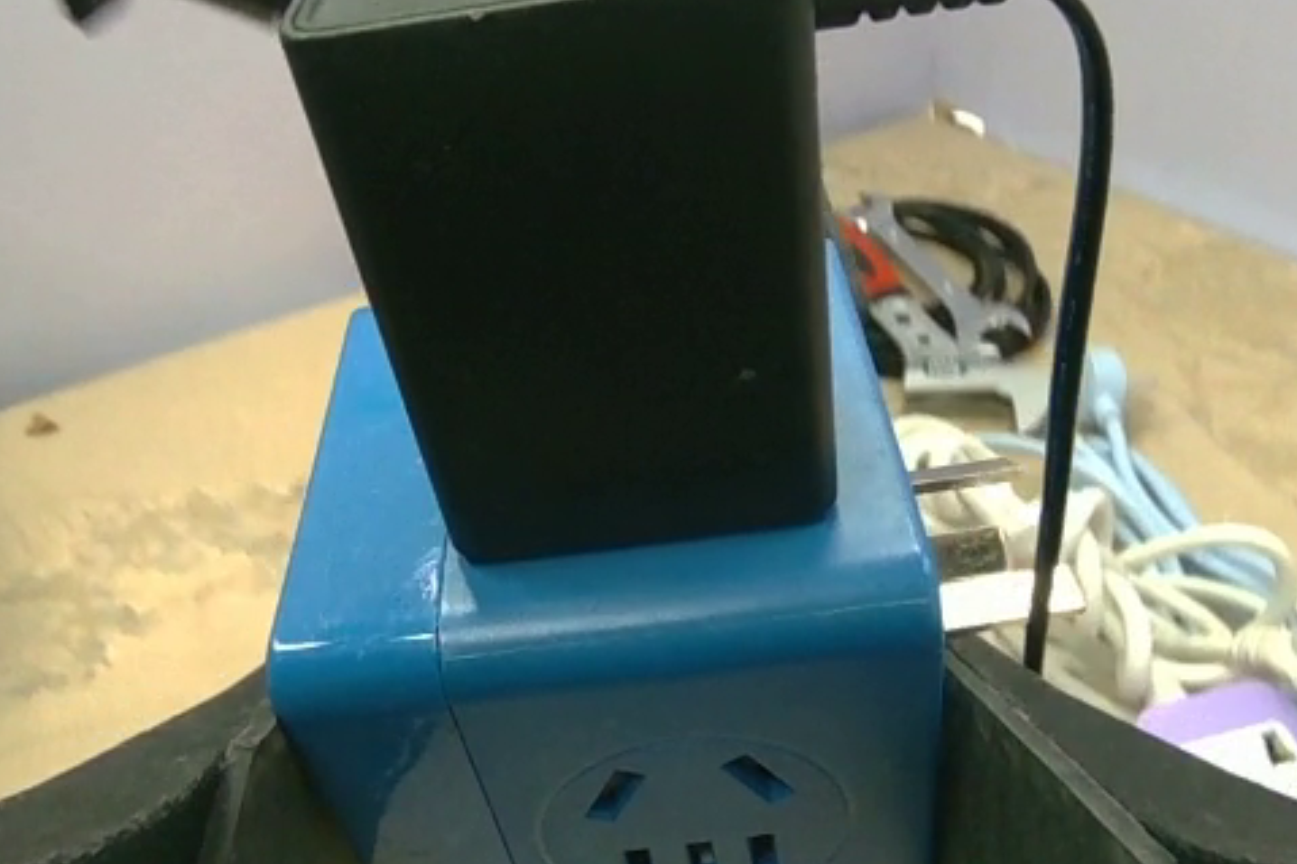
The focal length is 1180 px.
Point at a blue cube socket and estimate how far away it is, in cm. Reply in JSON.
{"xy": [618, 735], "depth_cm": 10.2}
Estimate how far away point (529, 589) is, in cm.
10.1
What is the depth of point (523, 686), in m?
0.098
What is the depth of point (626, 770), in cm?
10.5
